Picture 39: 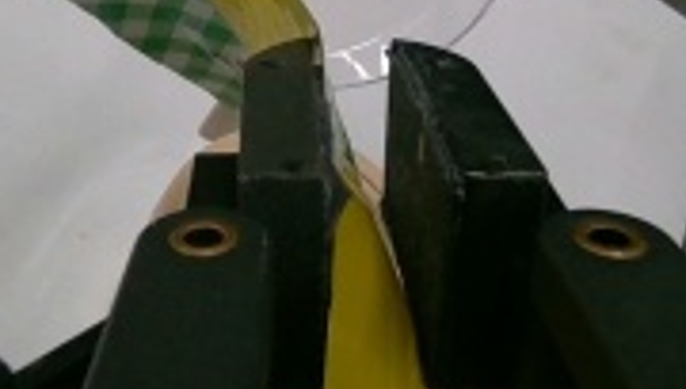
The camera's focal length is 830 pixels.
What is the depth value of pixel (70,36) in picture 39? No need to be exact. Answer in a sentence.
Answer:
The picture puts pixel (70,36) in picture 39 at a depth of 0.33 metres.
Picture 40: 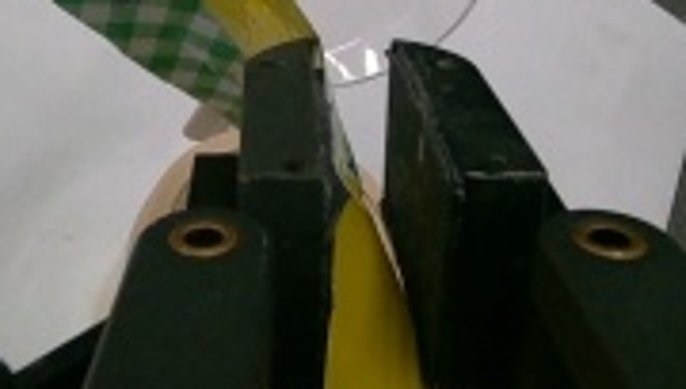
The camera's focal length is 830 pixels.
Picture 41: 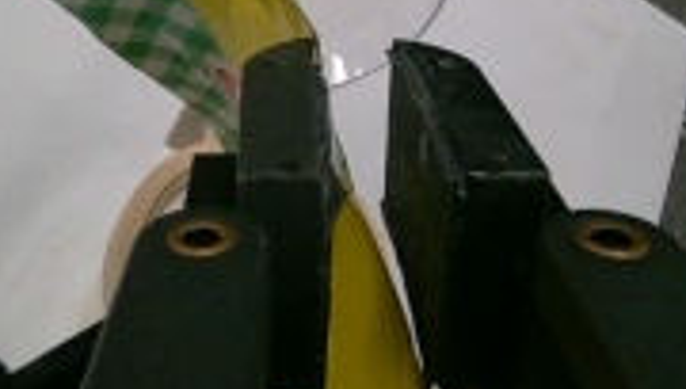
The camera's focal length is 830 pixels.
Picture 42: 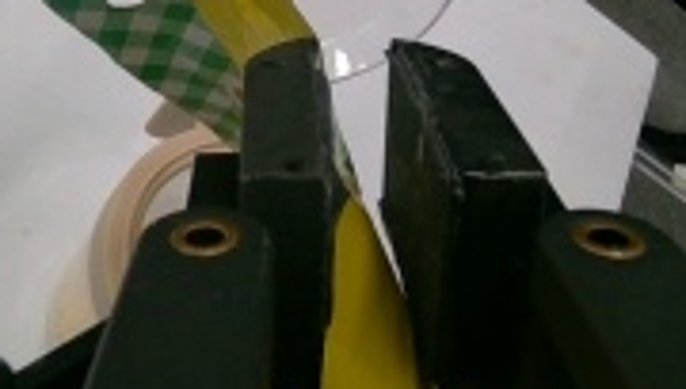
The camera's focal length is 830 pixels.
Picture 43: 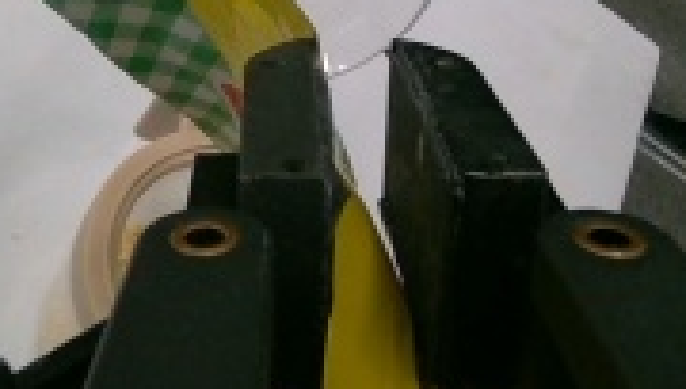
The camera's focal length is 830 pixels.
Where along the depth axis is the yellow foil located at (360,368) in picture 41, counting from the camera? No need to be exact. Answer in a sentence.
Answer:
The camera is separated from the yellow foil located at (360,368) in picture 41 by 0.09 metres.
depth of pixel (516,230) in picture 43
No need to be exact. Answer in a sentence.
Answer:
The range from the camera to pixel (516,230) in picture 43 is 0.08 metres.
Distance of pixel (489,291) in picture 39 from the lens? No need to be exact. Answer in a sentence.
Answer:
Relative to the camera, pixel (489,291) in picture 39 sits at a depth of 0.09 metres.
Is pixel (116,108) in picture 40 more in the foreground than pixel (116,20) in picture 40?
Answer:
no
